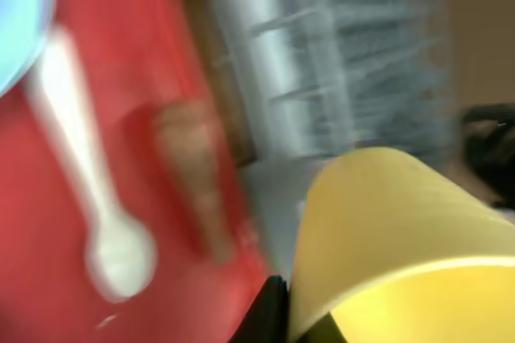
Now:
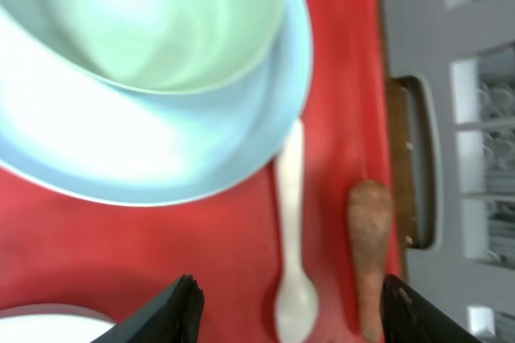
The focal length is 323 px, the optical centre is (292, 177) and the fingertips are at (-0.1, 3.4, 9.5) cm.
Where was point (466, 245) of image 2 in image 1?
[290, 145]
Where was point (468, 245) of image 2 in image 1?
[292, 145]
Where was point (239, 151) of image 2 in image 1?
out of view
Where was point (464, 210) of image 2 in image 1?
[285, 112]
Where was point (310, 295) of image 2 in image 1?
[141, 234]
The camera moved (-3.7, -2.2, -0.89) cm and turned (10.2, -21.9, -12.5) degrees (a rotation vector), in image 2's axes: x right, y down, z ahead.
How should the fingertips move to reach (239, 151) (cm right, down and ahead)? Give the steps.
Match in image 1: out of view, so can't triangulate
Estimated depth ≈ 18.4 cm
Right of the camera = (x - centre x) · depth / focal length = (239 - 292) · 18.4 / 323 = -3.0 cm
Down from the camera = (y - centre y) · depth / focal length = (151 - 177) · 18.4 / 323 = -1.5 cm
Offset = (right, down, depth) - fingertips = (-3.0, -1.5, 18.4) - (-0.1, 3.4, 9.5) = (-2.9, -4.9, 8.9) cm
Between the fingers? no
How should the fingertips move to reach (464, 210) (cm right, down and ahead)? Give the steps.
Match in image 1: (285, 112)
Lens distortion: small
Without the rotation = (285, 112) rotated by (-10.2, 21.9, 12.5) degrees = (421, 182)
Parallax in x = 421 - 464 = -43 px
Pixels from centre = 421 - 292 = 129 px
Depth = (focal length · move right - pixels from centre · move ahead) / parallax = (323 · (-3.7) - 129 · (-0.89)) / (-43) = (-1195.1 - (-114.81)) / (-43) = -1080.29 / (-43) = 25.1 cm
Right of the camera ≈ 13.6 cm
Down from the camera ≈ 2.6 cm
Offset = (right, down, depth) - fingertips = (13.6, 2.6, 25.1) - (-0.1, 3.4, 9.5) = (13.7, -0.8, 15.6) cm
Between the fingers? no
